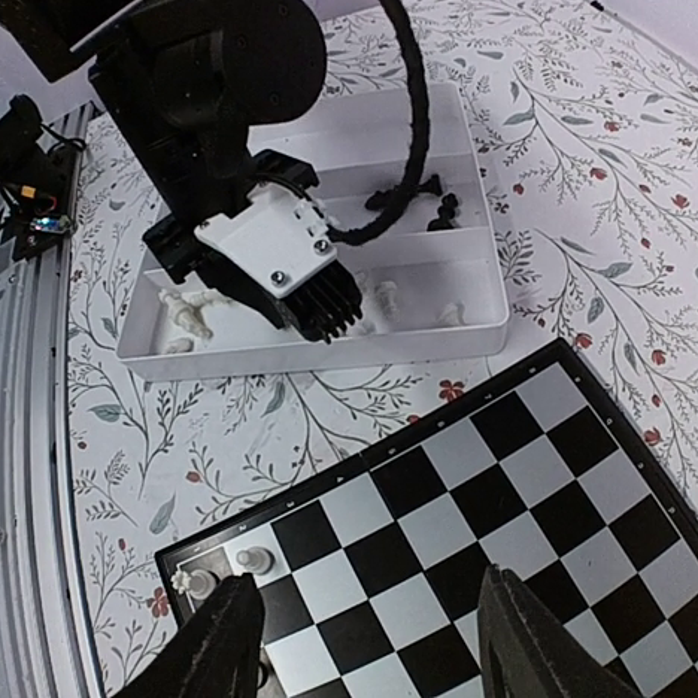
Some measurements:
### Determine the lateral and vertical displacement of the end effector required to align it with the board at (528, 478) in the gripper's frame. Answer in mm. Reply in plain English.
Aligning the claw with the board at (528, 478) in the tool frame takes 90 mm to the right and 91 mm down.

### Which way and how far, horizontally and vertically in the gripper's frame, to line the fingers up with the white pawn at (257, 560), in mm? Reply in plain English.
The gripper should go 56 mm to the left and 128 mm down.

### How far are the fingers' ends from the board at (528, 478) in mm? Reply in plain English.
Estimated at 189 mm.

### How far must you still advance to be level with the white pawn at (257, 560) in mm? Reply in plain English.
Roughly 115 mm ahead of the tips.

